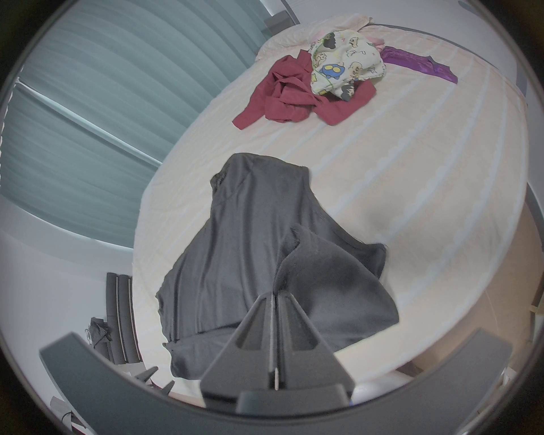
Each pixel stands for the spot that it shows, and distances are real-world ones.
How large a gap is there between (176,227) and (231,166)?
1.021 feet

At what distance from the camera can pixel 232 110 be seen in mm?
547

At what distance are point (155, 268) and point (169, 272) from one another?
188 mm

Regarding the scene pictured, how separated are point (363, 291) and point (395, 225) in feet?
0.315

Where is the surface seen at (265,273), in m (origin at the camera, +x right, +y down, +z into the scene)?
(-0.009, 0.089, 0.227)

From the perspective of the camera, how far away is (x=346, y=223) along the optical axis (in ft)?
0.639

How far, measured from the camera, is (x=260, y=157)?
300 millimetres

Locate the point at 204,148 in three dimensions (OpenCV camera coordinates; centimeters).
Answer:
(-28.1, -29.1, 54.9)

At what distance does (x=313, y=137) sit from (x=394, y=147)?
15.3 centimetres

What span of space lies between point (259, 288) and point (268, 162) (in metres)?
0.235

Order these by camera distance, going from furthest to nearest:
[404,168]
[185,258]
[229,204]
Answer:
[185,258] > [229,204] > [404,168]

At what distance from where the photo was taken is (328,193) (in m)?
0.221

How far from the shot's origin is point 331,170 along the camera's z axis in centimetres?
23.0

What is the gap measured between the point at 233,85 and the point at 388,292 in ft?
4.002

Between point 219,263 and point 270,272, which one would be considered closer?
point 270,272

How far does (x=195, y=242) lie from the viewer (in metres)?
0.355

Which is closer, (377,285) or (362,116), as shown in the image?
(377,285)

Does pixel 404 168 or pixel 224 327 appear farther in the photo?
pixel 224 327

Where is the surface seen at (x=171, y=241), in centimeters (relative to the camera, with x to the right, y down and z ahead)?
(-35.5, 8.4, 45.4)

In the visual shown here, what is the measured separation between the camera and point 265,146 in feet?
1.101

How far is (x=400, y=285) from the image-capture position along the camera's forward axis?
134 mm

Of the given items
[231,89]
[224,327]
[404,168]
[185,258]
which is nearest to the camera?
[404,168]

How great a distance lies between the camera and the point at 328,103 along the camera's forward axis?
23.4 cm
